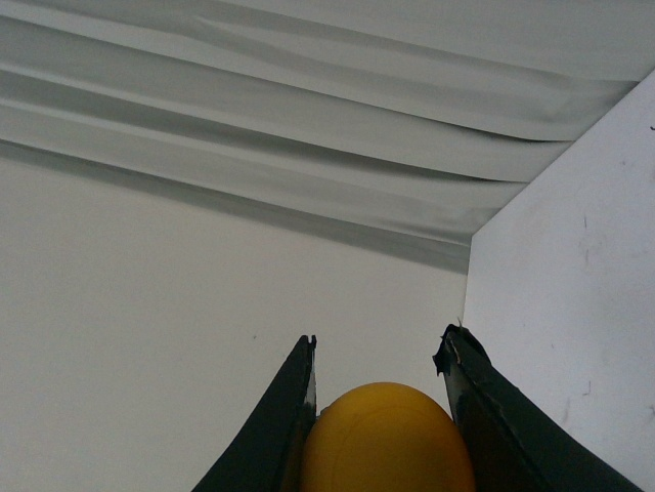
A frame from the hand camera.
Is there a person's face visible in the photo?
No, none is visible.
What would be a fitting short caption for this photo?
Gripper with a rounded object near pleated fabric
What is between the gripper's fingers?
A smooth, rounded orange-yellow object is between the fingers.
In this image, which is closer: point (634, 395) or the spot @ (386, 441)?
spot @ (386, 441)
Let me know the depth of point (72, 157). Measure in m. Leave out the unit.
0.927
